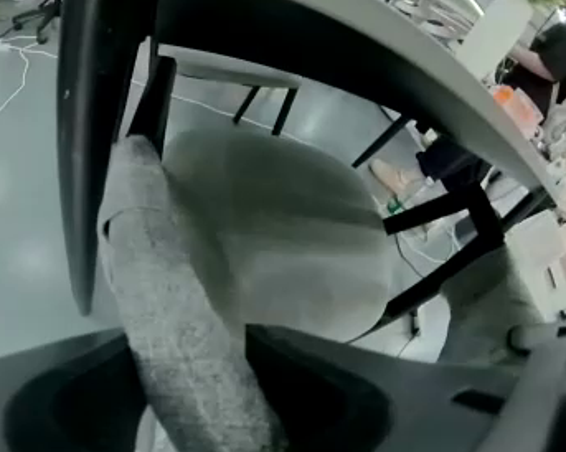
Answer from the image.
Query: Find the real distance, not the image one, between the surface at (x=172, y=165) and the black table leg at (x=80, y=113). Use m.
Result: about 0.219 m
Query: Taking depth into account, what's the distance between the surface at (x=223, y=253) and the surface at (x=334, y=167) (m)?
Result: about 0.319 m
Query: What's the camera depth reading for the surface at (x=53, y=218) (m)?
Result: about 0.534 m
Query: Could you estimate how far the black table leg at (x=80, y=113) is from the camera (m)?
Result: about 0.109 m
Query: Tell me if the surface at (x=172, y=165) is nearer to the camera than 0.4 m. Reply YES or NO.
Result: YES
Query: If I'm looking through this camera, how far away is the surface at (x=334, y=167) (m)?
Result: about 0.505 m
Query: Depth estimate for the surface at (x=174, y=119), please. Use m.
Result: about 0.946 m
